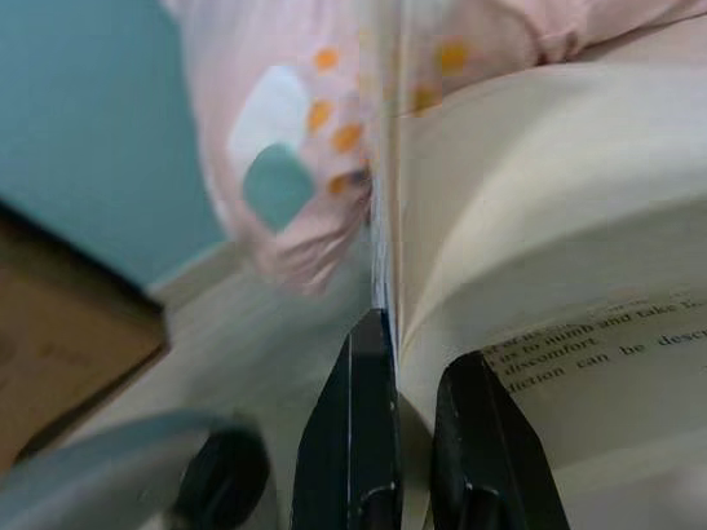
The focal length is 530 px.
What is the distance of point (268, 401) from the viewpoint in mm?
809

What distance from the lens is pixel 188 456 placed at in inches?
16.74

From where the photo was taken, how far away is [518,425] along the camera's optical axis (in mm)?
73

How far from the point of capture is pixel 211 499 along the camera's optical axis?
431mm

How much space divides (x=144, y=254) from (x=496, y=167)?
2.872ft

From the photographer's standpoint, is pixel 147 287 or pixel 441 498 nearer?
pixel 441 498

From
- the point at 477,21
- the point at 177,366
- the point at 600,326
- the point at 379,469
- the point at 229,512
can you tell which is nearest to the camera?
the point at 379,469

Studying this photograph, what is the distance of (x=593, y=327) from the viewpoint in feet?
0.379

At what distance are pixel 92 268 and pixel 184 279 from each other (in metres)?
0.148

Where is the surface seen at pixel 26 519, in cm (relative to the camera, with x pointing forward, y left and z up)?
(33.3, 20.3, -15.7)

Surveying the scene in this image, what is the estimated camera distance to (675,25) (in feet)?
0.948

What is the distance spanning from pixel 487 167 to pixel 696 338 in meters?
0.065

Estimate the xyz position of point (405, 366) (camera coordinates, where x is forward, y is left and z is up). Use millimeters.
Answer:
(78, -8, -15)

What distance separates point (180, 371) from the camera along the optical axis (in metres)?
0.923

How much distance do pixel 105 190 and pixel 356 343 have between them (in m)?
0.820

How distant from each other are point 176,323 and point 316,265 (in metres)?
0.733

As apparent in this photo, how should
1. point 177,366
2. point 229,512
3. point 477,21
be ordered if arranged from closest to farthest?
point 477,21 → point 229,512 → point 177,366

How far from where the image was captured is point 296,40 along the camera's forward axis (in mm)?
298

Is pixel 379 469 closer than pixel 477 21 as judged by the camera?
Yes

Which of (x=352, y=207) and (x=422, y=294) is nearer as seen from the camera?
(x=422, y=294)

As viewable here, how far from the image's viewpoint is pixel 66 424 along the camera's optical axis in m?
0.919

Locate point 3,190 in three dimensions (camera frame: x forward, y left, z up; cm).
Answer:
(77.4, 51.0, 10.8)

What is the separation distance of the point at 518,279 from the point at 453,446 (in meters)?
0.025
